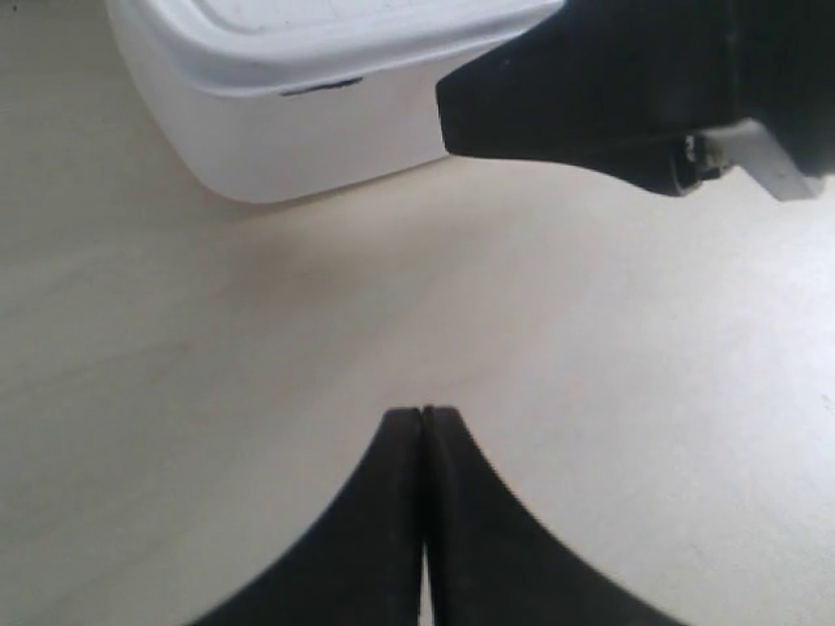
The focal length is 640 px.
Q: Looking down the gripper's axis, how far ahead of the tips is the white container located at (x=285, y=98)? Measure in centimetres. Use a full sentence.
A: Counting only the direction the gripper points, the white container located at (x=285, y=98) is ahead of the jaw tips by 6.3 cm.
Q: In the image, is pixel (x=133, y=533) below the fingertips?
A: Yes.
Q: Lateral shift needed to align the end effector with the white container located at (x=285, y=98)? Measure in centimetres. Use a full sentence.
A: Laterally, the white container located at (x=285, y=98) lies away from the gripper tips by 3.4 cm left.
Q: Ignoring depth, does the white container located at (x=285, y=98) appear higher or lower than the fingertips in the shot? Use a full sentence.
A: The white container located at (x=285, y=98) is higher in the shot.
